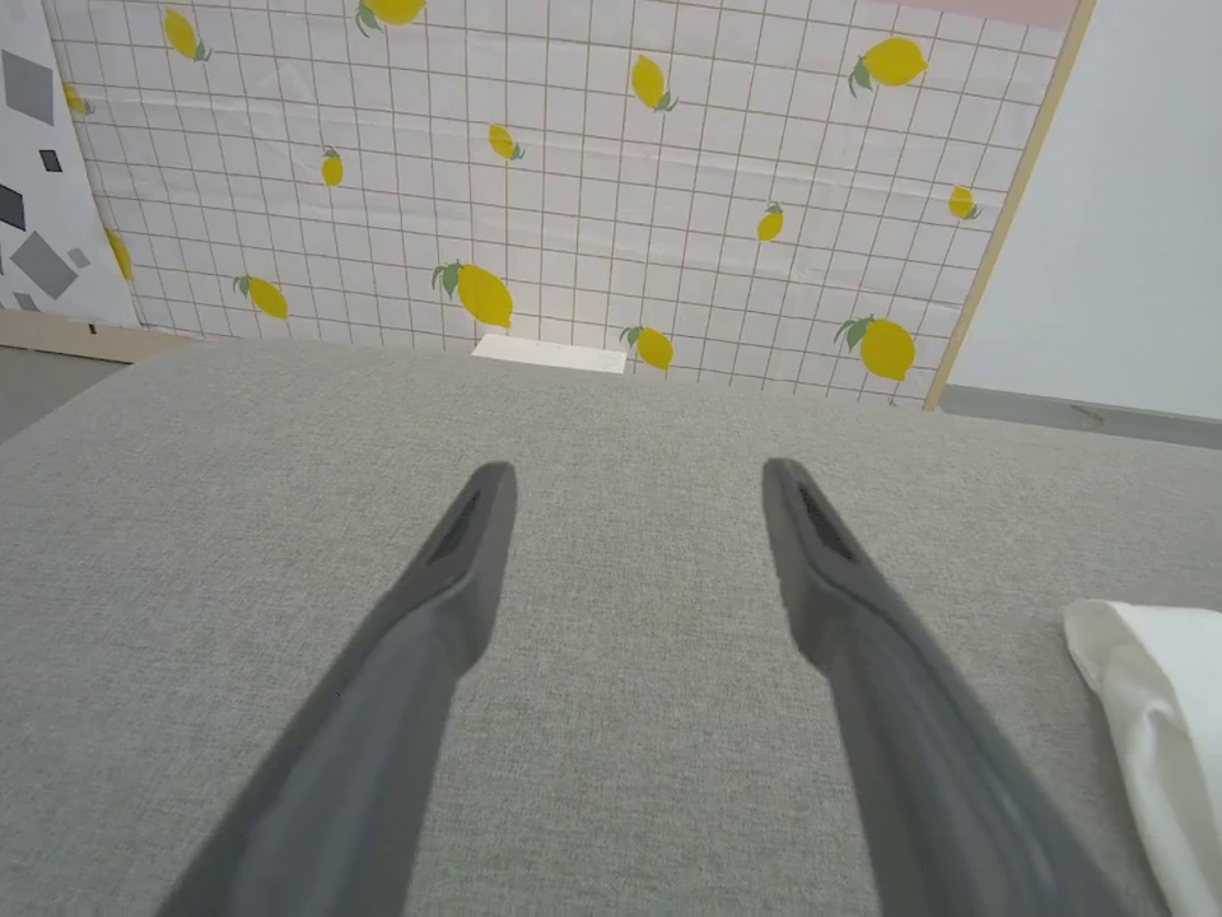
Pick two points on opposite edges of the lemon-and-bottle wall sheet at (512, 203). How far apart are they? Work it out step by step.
Actual size ≈ 125.9 cm
Opposite edges: (97, 203), (1001, 203)
Size in the image = 1001 - 97 = 904 px
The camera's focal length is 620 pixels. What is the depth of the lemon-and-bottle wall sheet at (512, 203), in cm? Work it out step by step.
Depth = focal length * actual size / size in the image = 620 * 125.9 / 904 = 86.3 cm
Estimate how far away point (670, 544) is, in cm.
27.4
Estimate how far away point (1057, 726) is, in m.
0.212
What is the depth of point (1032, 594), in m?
0.266
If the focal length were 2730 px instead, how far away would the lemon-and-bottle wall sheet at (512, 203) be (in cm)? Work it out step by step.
Depth = focal length * actual size / size in the image = 2730 * 125.9 / 904 = 380.2 cm
